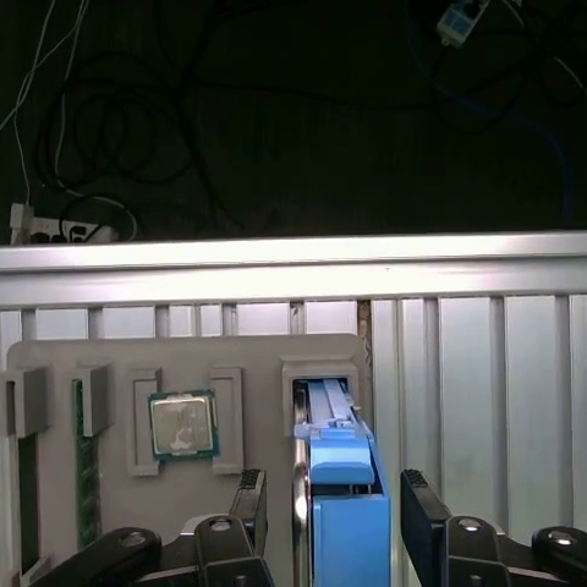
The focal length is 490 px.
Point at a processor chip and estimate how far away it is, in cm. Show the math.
Location: (184, 426)
Opposite edges: (150, 428), (216, 422)
Apparent span = √((216 - 150)² + (428 - 422)²) = 66 px
Actual span ≈ 3.6 cm
Distance = focal length × actual span / apparent span = 490 × 3.6 / 66 = 26.7 cm
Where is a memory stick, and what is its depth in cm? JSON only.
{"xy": [84, 454], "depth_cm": 25.9}
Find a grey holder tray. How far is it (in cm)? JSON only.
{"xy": [250, 360], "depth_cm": 27.9}
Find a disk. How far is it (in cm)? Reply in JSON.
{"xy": [346, 527], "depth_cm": 12.8}
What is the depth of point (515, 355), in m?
0.290
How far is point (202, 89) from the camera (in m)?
1.114
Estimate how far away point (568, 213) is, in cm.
113.5
